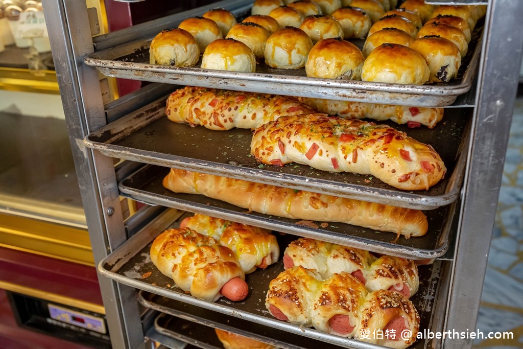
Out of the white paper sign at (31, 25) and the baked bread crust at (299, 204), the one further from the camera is the white paper sign.
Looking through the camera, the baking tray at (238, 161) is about 800 millimetres away.
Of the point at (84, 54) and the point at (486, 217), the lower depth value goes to the point at (486, 217).
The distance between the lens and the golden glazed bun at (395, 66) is 723 millimetres.
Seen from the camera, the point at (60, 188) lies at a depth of 1068 millimetres.
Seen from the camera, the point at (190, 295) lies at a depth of 829 millimetres.
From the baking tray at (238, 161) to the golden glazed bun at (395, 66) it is 203 millimetres.
